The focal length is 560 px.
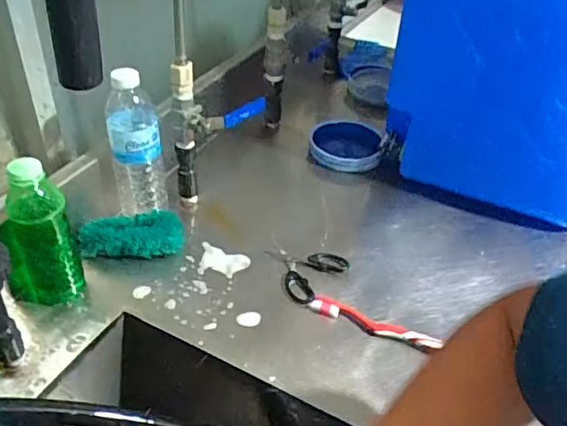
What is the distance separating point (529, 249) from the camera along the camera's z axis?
0.75 m

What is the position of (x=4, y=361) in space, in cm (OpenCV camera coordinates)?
(-28.1, 15.0, 56.0)

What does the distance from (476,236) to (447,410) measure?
0.43 m

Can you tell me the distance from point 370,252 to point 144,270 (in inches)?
11.37

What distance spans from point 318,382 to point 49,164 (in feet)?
1.52

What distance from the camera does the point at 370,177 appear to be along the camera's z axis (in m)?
0.86

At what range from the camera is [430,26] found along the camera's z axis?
73.3 centimetres

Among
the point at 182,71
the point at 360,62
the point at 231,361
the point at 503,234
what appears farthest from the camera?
the point at 360,62

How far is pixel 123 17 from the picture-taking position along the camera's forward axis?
87.6 cm

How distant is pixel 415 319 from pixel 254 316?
187 mm

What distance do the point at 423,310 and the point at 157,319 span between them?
0.31m

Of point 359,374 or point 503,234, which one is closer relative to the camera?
point 359,374

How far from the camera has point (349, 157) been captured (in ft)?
2.85

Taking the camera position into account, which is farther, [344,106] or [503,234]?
[344,106]

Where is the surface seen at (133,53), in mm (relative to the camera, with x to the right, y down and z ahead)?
(-259, -275, 959)

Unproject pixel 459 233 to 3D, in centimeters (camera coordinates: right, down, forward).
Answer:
(24.4, 2.9, 77.3)

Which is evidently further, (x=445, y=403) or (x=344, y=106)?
(x=344, y=106)

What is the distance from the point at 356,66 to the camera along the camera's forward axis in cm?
109.3

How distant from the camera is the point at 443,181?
0.83m

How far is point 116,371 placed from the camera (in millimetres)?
663

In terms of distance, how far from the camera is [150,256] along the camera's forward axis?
0.69 meters

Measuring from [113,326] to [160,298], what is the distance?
6.0 centimetres

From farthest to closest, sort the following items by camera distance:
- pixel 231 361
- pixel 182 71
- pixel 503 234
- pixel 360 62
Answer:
pixel 360 62 > pixel 503 234 > pixel 182 71 > pixel 231 361
